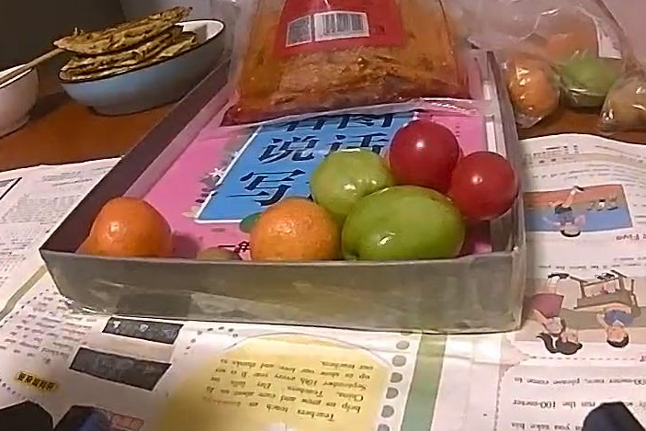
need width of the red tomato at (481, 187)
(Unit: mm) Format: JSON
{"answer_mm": 29}
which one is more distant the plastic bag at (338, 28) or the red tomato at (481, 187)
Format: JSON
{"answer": "plastic bag"}
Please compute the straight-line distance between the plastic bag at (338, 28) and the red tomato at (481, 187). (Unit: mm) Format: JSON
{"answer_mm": 209}
